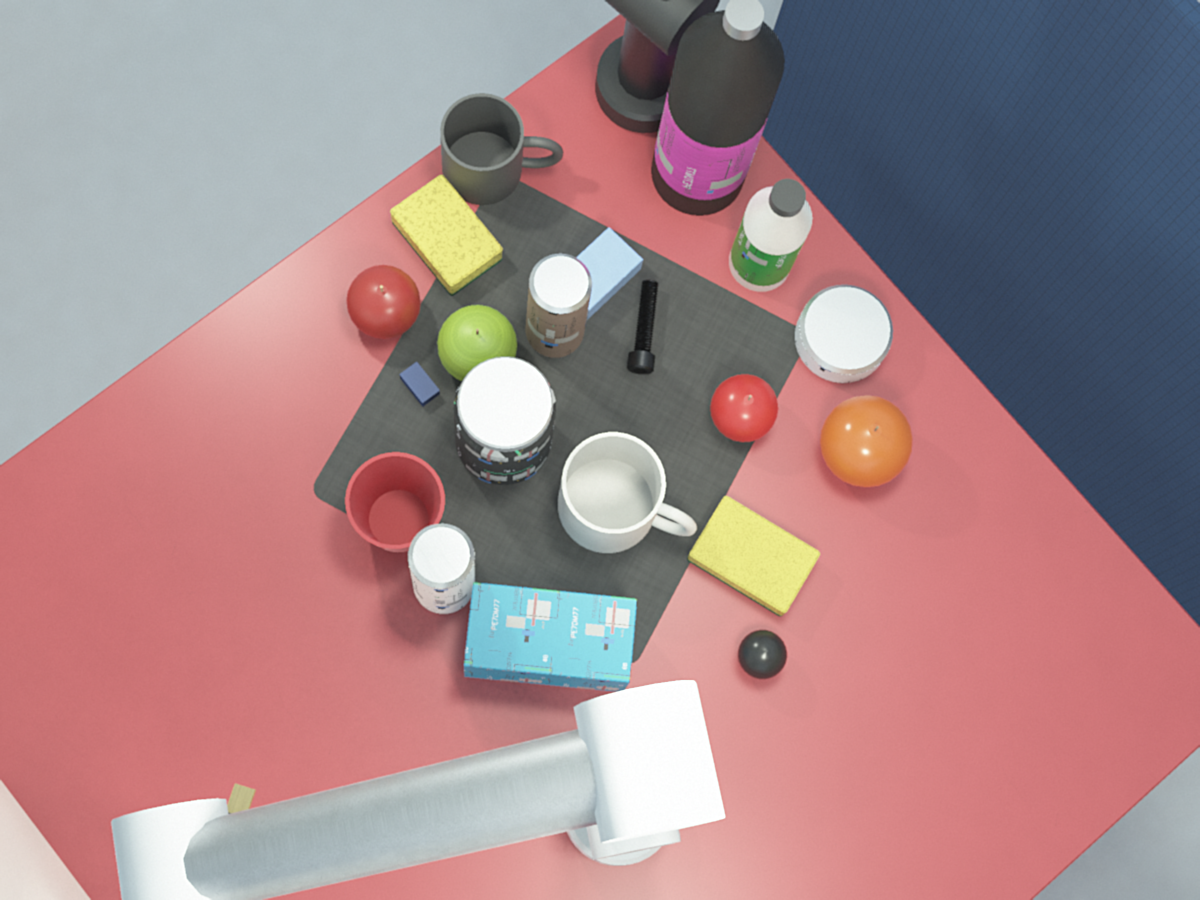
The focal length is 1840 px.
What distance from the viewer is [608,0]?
155.6cm

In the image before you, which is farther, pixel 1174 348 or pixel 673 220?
pixel 1174 348

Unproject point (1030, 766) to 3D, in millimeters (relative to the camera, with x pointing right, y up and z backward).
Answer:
(374, -275, -1601)

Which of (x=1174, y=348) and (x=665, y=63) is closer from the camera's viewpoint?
(x=665, y=63)

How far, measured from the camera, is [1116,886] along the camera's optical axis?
89.79 inches

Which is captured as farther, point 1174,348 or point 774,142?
point 774,142

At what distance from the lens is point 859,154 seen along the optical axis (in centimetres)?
221.8

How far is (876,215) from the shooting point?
2291 mm

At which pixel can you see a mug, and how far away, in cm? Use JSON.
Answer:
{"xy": [486, 145], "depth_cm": 170.7}

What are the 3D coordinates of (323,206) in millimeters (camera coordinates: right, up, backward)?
(-365, 322, -2434)

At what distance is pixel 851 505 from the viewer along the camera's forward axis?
1648 mm

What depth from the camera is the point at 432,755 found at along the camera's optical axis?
61.81 inches

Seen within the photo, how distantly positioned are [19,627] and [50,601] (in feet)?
0.109

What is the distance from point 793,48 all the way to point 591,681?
0.954 metres

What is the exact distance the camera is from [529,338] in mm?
1648

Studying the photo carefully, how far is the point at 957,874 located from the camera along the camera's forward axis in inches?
61.96

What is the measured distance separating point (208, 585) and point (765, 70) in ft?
2.110

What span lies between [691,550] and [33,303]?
3.782ft
